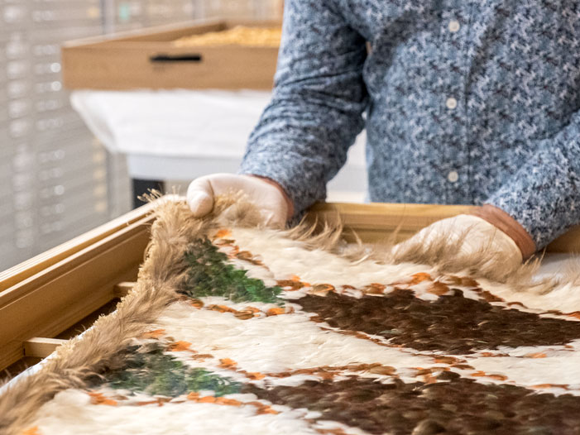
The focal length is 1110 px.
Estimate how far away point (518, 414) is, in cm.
115.2
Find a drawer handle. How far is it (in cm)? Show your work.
Location: (176, 58)
Edges: (150, 58), (201, 57)
Size in the image = sqrt((201 - 150)^2 + (58 - 57)^2) = 51 px
True size ≈ 10.5 cm
Distance from the camera = focal length * true size / size in the image = 1110 * 10.5 / 51 = 228.5 cm
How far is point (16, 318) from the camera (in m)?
1.248
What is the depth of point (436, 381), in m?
1.189
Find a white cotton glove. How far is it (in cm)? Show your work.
Location: (467, 239)
Edges: (397, 244), (518, 247)
Size in the image = sqrt((518 - 397)^2 + (247 - 244)^2) = 121 px
True size ≈ 15.2 cm
Distance from the camera = focal length * true size / size in the image = 1110 * 15.2 / 121 = 139.4 cm
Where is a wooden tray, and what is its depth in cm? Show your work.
Location: (168, 59)
Edges: (62, 61), (277, 56)
Size in the image = sqrt((277 - 62)^2 + (61 - 56)^2) = 215 px
True size ≈ 44.5 cm
Distance from the camera = focal length * true size / size in the image = 1110 * 44.5 / 215 = 229.7 cm
